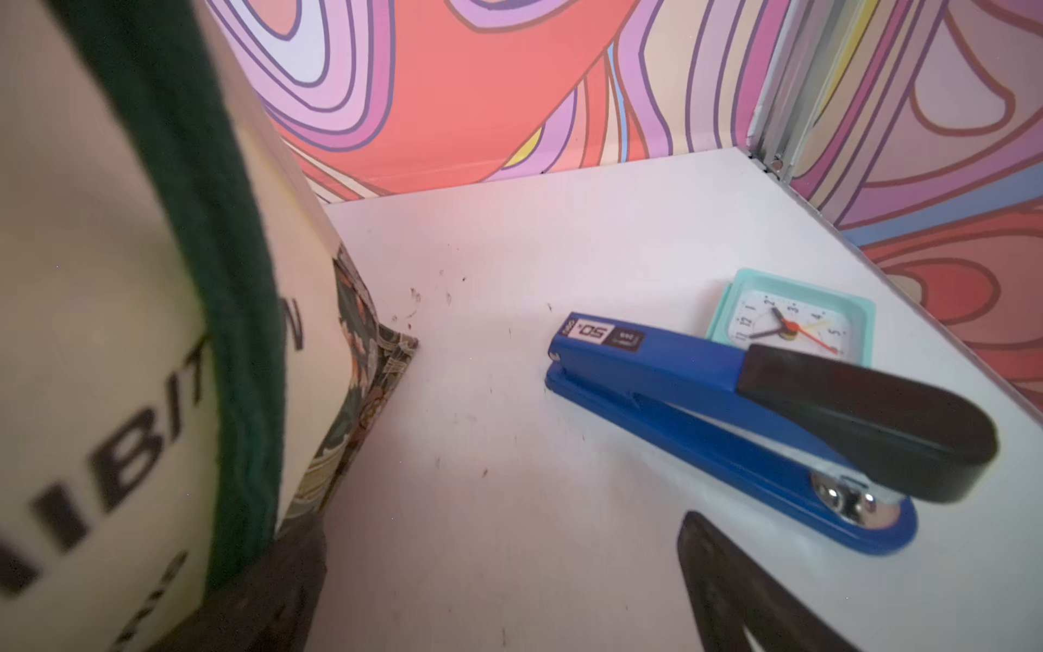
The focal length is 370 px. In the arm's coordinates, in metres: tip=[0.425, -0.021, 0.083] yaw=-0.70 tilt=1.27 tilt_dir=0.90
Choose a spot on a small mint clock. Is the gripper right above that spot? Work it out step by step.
Small mint clock: at (790, 315)
Where the gripper would land: (525, 601)
Offset right in the image ≈ 0.150 m
Offset up in the image ≈ 0.114 m
Image right, in the arm's axes = (cos(yaw), sin(yaw)) = (cos(-0.70), sin(-0.70)) = (0.765, -0.644)
Image up, in the arm's axes = (-sin(yaw), cos(yaw)) = (0.644, 0.765)
Move = offset right · image right + offset up · image up = 0.150 · (0.765, -0.644) + 0.114 · (0.644, 0.765) = (0.188, -0.009) m
Target = tip + move = (0.425, -0.021) + (0.188, -0.009) = (0.613, -0.030) m
Length of the move = √(0.188² + (-0.009)²) = 0.188 m
Lined up (within 0.02 m)? 0.188 ≥ 0.02, so no
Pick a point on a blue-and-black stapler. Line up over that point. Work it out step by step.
Blue-and-black stapler: at (734, 405)
Where the gripper would land: (525, 601)
Offset right in the image ≈ 0.084 m
Offset up in the image ≈ 0.049 m
Image right, in the arm's axes = (cos(yaw), sin(yaw)) = (cos(-0.70), sin(-0.70)) = (0.765, -0.644)
Image up, in the arm's axes = (-sin(yaw), cos(yaw)) = (0.644, 0.765)
Move = offset right · image right + offset up · image up = 0.084 · (0.765, -0.644) + 0.049 · (0.644, 0.765) = (0.096, -0.017) m
Target = tip + move = (0.425, -0.021) + (0.096, -0.017) = (0.521, -0.038) m
Length of the move = √(0.096² + (-0.017)²) = 0.097 m
Lined up already (within 0.02 m)? 0.097 ≥ 0.02, so no
